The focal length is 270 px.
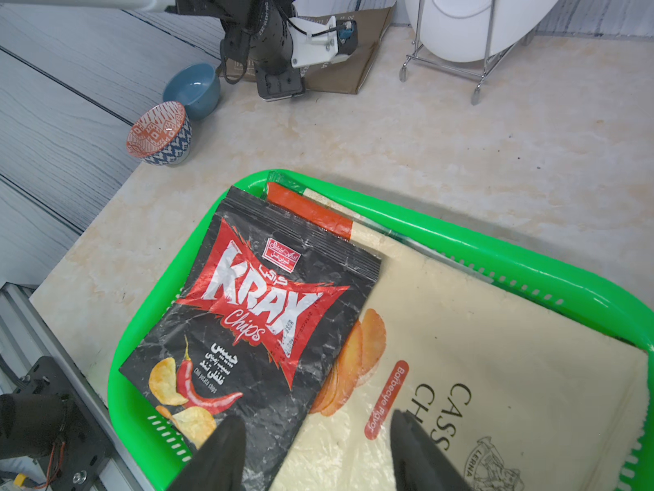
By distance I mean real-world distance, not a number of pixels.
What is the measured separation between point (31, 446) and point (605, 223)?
0.634 meters

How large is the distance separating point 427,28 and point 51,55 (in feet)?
1.864

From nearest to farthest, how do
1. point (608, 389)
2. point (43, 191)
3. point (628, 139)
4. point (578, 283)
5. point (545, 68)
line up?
1. point (608, 389)
2. point (578, 283)
3. point (628, 139)
4. point (545, 68)
5. point (43, 191)

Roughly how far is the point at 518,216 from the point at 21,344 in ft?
2.309

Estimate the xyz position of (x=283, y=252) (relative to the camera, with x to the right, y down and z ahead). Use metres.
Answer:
(-0.037, 0.007, 0.233)

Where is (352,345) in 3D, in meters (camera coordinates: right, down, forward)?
(0.018, 0.068, 0.196)

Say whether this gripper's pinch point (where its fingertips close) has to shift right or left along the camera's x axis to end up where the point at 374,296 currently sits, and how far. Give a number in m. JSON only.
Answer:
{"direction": "right", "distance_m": 0.037}

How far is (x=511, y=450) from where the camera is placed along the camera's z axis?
149mm

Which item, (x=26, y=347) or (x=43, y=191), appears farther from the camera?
(x=43, y=191)

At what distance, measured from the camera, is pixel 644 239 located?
0.261 m

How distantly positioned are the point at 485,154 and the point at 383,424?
0.305 metres

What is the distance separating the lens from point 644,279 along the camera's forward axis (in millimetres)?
249

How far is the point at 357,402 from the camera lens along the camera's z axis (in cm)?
18.0

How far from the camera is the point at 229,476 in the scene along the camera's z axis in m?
0.074

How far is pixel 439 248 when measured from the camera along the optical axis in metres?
0.223

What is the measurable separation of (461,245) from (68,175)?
63.0cm

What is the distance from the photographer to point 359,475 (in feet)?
0.561

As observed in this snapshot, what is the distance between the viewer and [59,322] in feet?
1.319

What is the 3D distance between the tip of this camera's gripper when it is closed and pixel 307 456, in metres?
0.117

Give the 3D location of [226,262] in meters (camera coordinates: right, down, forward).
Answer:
(-0.090, 0.015, 0.241)

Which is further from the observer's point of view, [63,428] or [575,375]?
[63,428]

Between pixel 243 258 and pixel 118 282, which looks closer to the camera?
pixel 243 258

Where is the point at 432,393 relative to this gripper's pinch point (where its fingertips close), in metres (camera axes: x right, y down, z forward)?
(0.068, 0.030, 0.076)

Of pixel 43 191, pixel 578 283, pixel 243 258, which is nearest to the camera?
pixel 578 283

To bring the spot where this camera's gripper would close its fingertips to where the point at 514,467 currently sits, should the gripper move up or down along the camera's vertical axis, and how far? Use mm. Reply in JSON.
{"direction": "down", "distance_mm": 56}

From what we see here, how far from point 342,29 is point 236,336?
15.39 inches

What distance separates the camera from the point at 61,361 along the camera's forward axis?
36.9 cm
